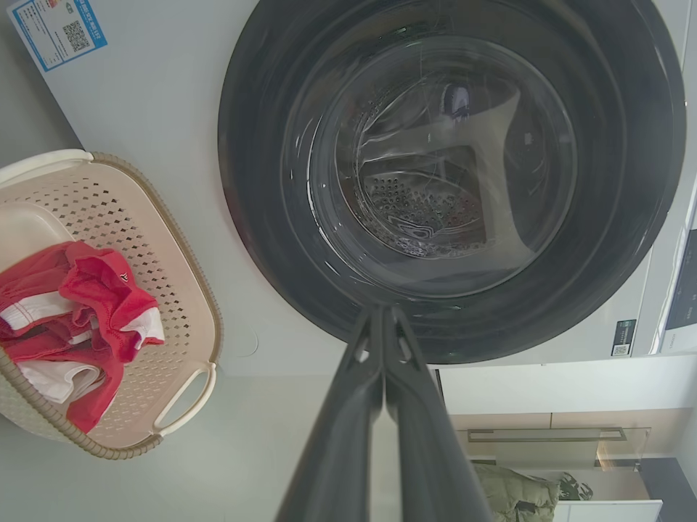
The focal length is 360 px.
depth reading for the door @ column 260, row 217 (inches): 15.9
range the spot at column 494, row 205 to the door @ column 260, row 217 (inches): 10.5
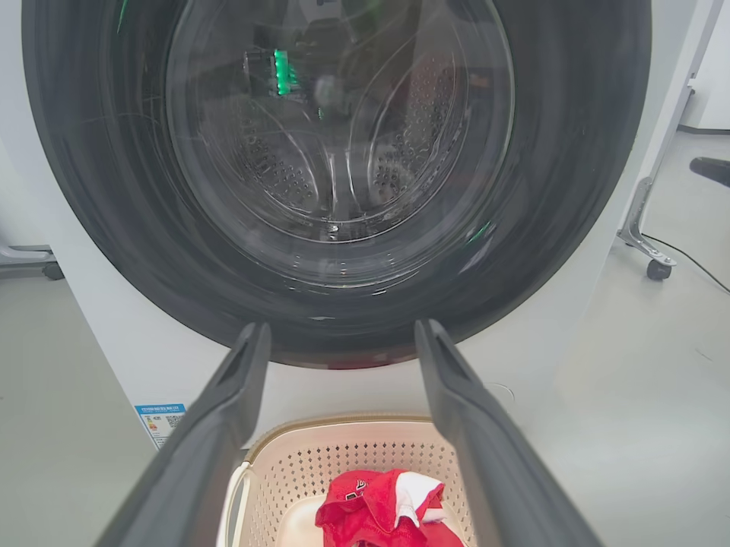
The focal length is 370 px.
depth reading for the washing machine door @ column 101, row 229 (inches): 11.9
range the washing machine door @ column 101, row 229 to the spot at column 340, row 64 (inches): 9.8
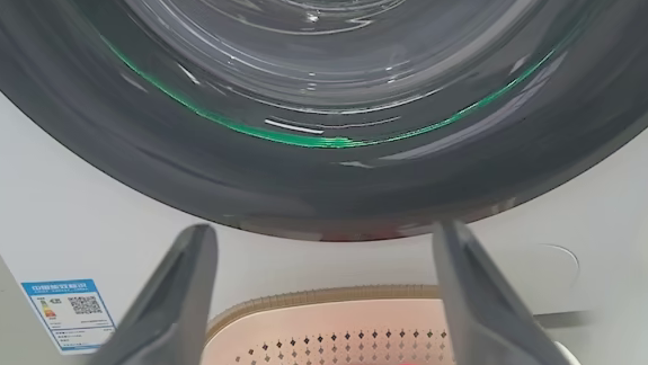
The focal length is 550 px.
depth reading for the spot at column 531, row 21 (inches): 13.1
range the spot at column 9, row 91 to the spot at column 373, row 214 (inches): 9.7
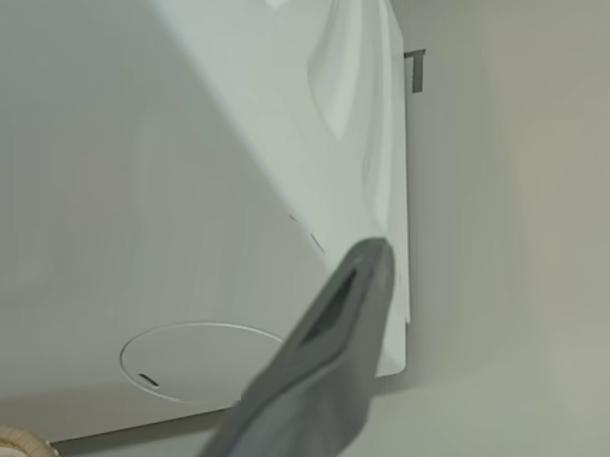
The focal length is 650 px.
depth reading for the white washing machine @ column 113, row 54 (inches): 10.0
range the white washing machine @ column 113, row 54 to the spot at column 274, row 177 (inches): 3.3
